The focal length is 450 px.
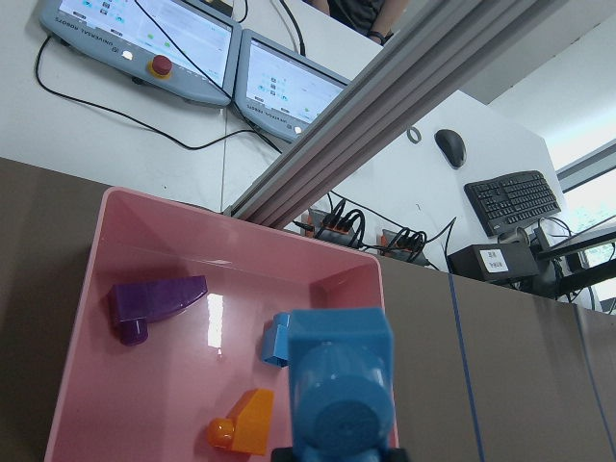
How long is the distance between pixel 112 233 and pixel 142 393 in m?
0.163

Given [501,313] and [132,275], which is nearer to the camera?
[132,275]

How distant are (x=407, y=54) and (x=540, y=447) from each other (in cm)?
71.0

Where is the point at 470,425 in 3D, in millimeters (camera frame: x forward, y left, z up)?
(673, -243, -289)

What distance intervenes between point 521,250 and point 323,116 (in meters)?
0.811

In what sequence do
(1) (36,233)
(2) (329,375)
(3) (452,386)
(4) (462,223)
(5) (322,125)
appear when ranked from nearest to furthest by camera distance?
(2) (329,375) → (5) (322,125) → (1) (36,233) → (3) (452,386) → (4) (462,223)

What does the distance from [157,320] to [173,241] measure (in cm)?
8.6

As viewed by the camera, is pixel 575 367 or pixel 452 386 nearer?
pixel 452 386

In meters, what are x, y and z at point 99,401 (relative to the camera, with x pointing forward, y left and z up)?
(0.414, 0.193, -0.156)

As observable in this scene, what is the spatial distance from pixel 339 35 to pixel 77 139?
2.352 feet

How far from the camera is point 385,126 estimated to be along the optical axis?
1.303ft

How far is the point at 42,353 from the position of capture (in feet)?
1.327

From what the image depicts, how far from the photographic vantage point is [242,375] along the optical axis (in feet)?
1.649

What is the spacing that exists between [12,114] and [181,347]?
394 millimetres

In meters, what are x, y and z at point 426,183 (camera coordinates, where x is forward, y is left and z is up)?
(1.065, -0.281, 0.120)

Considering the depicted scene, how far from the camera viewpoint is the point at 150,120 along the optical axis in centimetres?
70.3

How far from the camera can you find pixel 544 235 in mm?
1142

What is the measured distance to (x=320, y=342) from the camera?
152mm

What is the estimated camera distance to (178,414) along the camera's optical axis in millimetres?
449

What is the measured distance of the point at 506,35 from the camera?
0.327 m

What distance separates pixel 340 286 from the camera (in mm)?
599

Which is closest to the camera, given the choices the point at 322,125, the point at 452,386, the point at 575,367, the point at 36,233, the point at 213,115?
the point at 322,125

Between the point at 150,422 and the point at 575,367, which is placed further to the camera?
the point at 575,367
